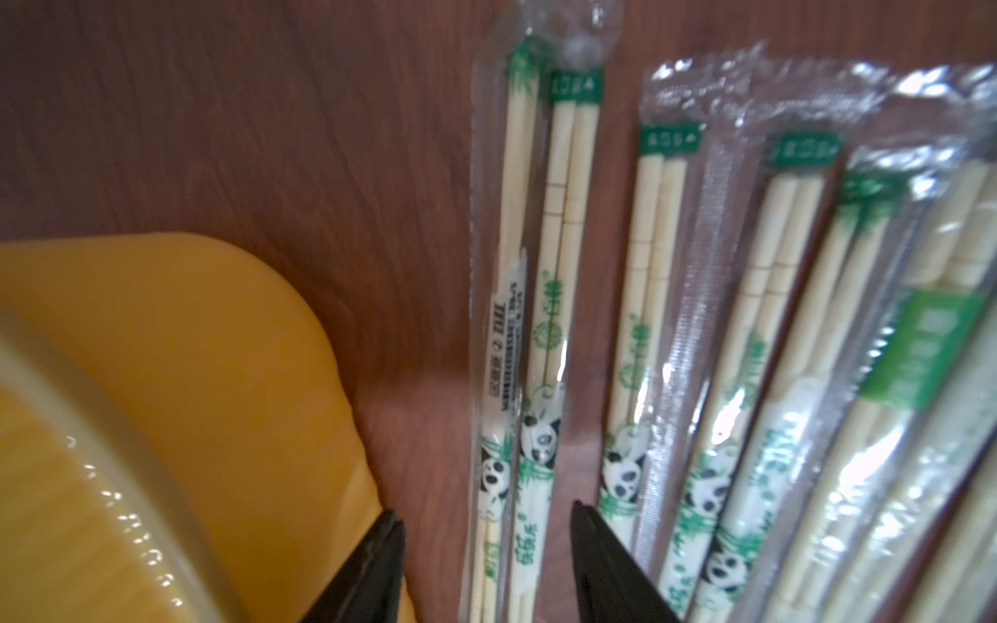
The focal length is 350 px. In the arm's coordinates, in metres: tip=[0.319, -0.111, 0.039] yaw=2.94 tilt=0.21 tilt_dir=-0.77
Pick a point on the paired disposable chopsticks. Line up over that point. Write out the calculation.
Paired disposable chopsticks: pixel (544, 323)
Going straight down, the gripper lands at: (505, 452)
Error right in the image ≈ 0.010 m
Error up in the image ≈ 0.044 m
Image right, in the arm's axes = (cos(yaw), sin(yaw)) = (cos(2.94), sin(2.94)) = (-0.980, 0.200)
Image up, in the arm's axes = (-sin(yaw), cos(yaw)) = (-0.200, -0.980)
Move = error right · image right + error up · image up = 0.010 · (-0.980, 0.200) + 0.044 · (-0.200, -0.980) = (-0.019, -0.041) m
Target = tip + move = (0.319, -0.111) + (-0.019, -0.041) = (0.300, -0.152) m
Length of the move = √((-0.019)² + (-0.041)²) = 0.045 m
Lined up before moving (within 0.02 m)? 0.045 ≥ 0.02, so no
